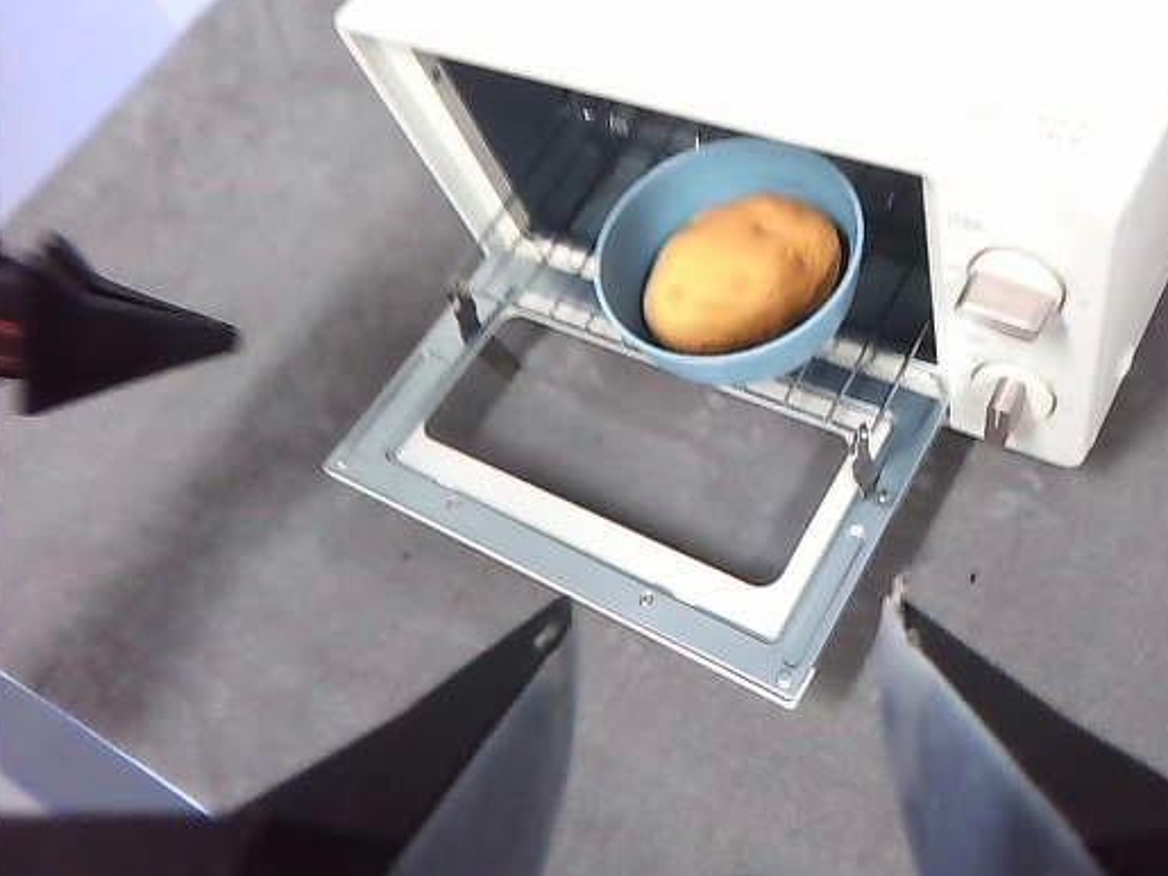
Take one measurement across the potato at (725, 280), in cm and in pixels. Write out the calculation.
True size ~ 9.3 cm
Edge pixels: (645, 321), (835, 225)
Size in the image = sqrt((835 - 645)**2 + (321 - 225)**2) = 213 px
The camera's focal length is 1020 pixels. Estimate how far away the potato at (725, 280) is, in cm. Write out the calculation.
Distance = focal length * true size / size in the image = 1020 * 9.3 / 213 = 44.5 cm
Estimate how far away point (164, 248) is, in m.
0.73
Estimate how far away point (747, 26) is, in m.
0.40
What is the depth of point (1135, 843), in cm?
7.1
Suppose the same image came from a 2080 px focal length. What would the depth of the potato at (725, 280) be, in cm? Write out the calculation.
Distance = focal length * true size / size in the image = 2080 * 9.3 / 213 = 90.8 cm
